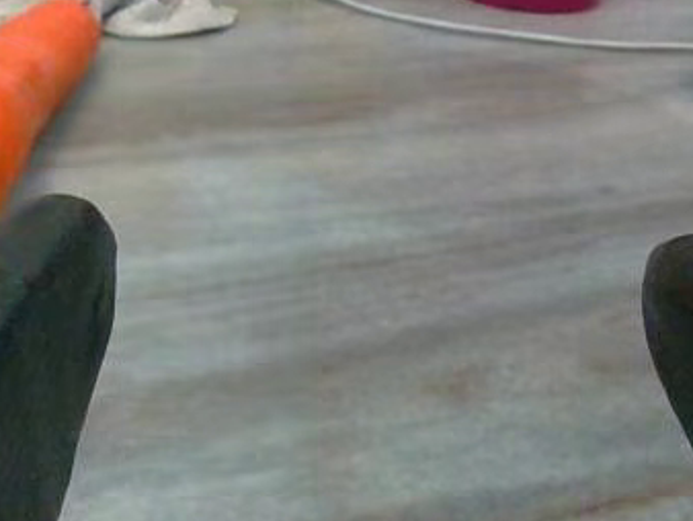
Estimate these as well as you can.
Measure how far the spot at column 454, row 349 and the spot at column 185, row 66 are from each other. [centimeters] 20.3
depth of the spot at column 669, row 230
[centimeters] 26.1
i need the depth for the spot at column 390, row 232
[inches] 9.9
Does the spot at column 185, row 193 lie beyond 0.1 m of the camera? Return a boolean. true
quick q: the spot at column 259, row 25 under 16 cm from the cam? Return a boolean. false
